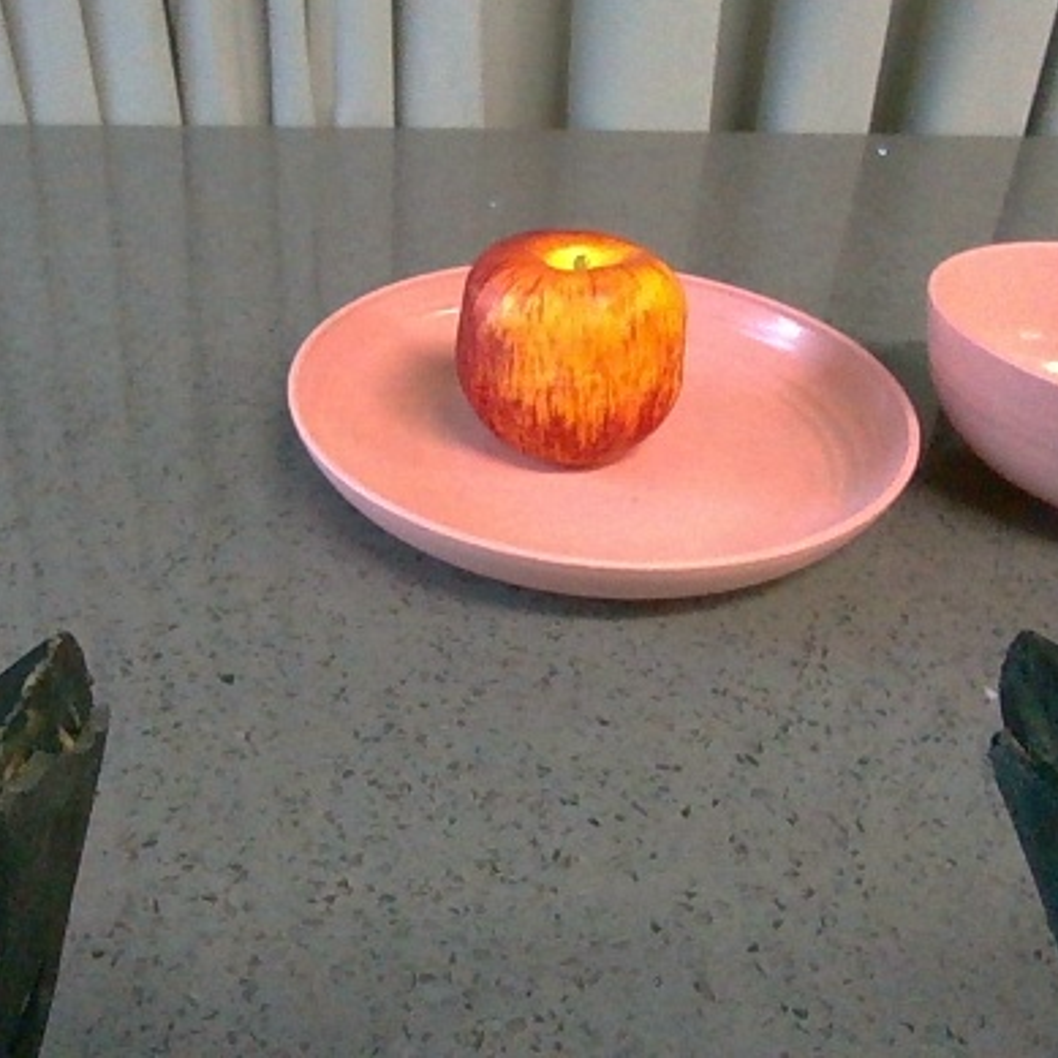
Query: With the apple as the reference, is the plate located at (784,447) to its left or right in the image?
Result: right
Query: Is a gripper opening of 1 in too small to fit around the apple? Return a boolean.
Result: true
